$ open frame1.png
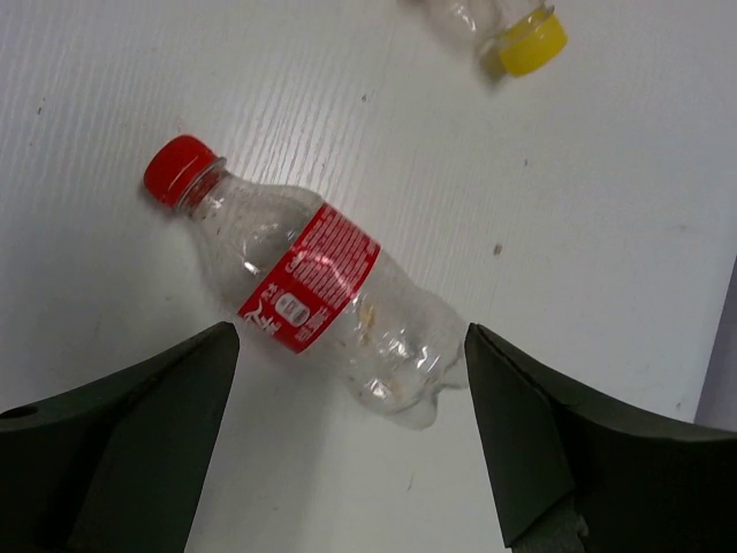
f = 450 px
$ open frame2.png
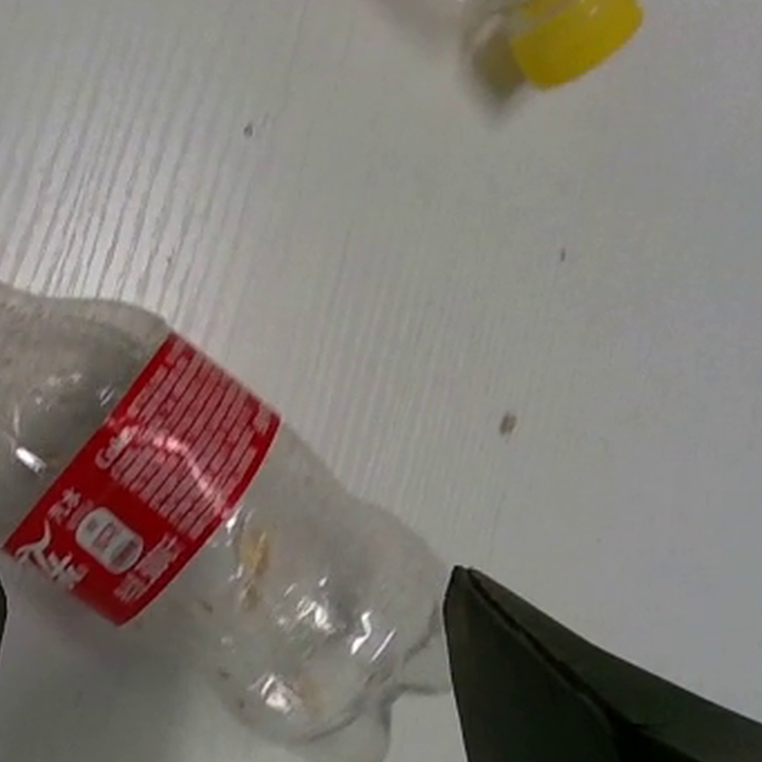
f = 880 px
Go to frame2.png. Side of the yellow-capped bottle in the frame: right.
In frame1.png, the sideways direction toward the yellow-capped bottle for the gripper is right.
